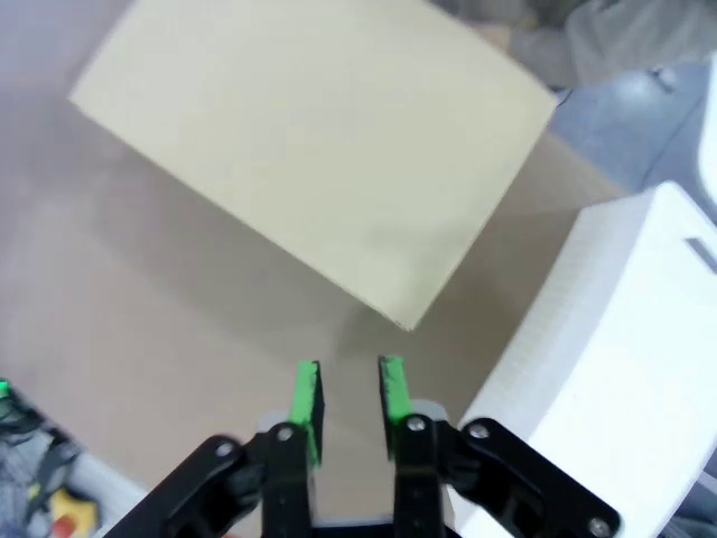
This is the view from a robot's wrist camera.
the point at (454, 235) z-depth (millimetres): 270
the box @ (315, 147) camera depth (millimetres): 263
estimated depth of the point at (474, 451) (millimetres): 98
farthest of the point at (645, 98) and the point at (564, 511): point at (645, 98)
